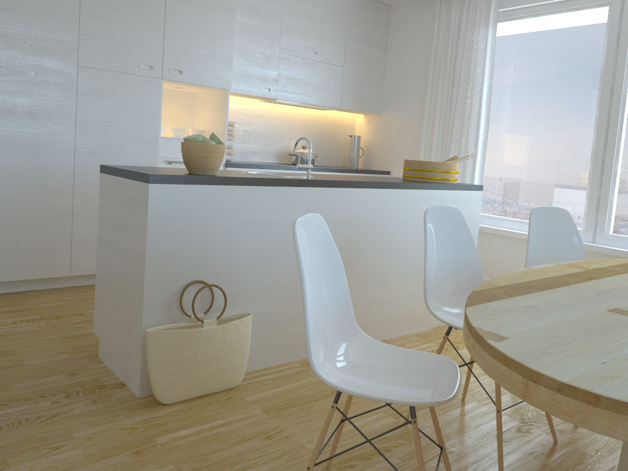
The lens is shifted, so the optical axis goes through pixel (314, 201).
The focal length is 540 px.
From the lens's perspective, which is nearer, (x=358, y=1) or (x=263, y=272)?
(x=263, y=272)

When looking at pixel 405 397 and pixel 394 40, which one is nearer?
pixel 405 397

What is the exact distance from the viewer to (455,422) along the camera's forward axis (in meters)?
2.29

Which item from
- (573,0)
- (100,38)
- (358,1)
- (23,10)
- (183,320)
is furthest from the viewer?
(358,1)

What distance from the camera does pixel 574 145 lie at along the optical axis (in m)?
4.38

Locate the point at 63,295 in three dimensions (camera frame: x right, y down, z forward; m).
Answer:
(-1.70, 0.64, 3.68)

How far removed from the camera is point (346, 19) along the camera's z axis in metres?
5.41

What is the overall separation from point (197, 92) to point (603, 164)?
11.2ft

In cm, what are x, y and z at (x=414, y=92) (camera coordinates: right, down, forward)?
(102, -110, 553)

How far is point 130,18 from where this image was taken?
3.86m

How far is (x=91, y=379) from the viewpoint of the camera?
8.00ft

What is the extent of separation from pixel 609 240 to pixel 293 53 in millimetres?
3097

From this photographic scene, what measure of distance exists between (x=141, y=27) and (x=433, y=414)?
336 cm

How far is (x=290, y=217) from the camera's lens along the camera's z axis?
8.87 feet

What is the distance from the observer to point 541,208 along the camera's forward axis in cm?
280

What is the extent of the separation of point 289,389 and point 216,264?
67 cm

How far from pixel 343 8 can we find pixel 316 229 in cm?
419

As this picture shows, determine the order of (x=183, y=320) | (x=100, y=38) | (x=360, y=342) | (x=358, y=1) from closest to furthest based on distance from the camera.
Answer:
(x=360, y=342) → (x=183, y=320) → (x=100, y=38) → (x=358, y=1)

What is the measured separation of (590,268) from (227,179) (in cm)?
153

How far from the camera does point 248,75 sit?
15.6 ft

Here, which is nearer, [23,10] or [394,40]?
[23,10]

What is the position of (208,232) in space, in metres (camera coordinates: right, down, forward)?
(-0.47, 0.14, 2.42)

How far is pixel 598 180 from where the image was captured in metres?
4.21
